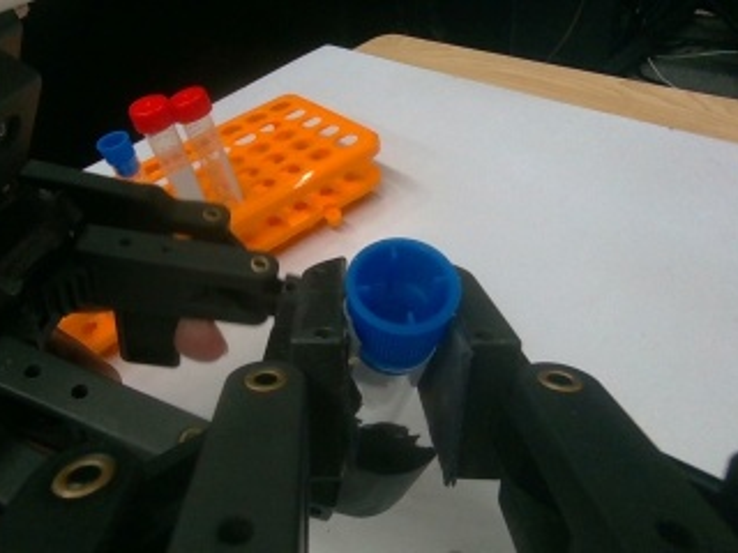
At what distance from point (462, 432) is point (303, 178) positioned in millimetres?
261

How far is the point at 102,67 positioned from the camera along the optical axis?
83.6 centimetres

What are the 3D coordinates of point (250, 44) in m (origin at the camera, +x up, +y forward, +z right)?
(0.516, 1.095, -0.266)

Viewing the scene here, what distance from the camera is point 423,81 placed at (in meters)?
0.493

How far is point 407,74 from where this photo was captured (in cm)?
50.9

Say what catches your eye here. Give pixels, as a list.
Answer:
- blue-capped tube [121,155]

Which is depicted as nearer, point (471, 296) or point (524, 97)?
point (471, 296)

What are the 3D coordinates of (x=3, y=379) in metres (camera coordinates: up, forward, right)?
(-0.019, 0.088, -0.068)

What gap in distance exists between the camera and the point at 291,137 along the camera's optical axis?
0.366 m

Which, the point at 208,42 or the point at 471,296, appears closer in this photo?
the point at 471,296

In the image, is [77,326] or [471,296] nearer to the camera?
[471,296]

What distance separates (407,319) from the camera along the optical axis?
0.316 feet

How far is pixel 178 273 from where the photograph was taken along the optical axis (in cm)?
12.7

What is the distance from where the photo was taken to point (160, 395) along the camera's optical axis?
0.880ft

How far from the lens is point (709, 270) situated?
27.9 centimetres

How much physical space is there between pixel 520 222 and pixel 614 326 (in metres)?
0.093

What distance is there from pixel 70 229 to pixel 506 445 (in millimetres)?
111

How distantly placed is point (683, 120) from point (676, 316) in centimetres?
23.0
